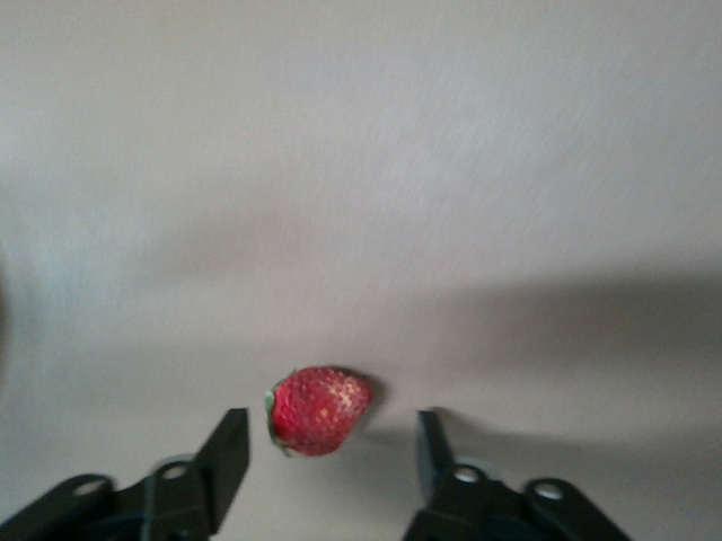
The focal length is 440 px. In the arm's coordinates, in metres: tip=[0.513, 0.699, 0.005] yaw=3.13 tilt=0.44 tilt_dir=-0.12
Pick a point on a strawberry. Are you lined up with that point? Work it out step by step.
Strawberry: at (317, 405)
Spot straight below the gripper: (335, 431)
Offset right in the image ≈ -0.001 m
Offset up in the image ≈ 0.013 m
Image right, in the arm's axes = (cos(yaw), sin(yaw)) = (cos(3.13), sin(3.13)) = (-1.000, 0.012)
Image up, in the arm's axes = (-sin(yaw), cos(yaw)) = (-0.012, -1.000)
Move = offset right * image right + offset up * image up = -0.001 * (-1.000, 0.012) + 0.013 * (-0.012, -1.000) = (0.001, -0.013) m
New position = tip + move = (0.513, 0.699) + (0.001, -0.013) = (0.514, 0.686) m
Length of the move = sqrt(0.001^2 + (-0.013)^2) = 0.013 m
Lined up (within 0.02 m)? 0.013 < 0.02, so yes
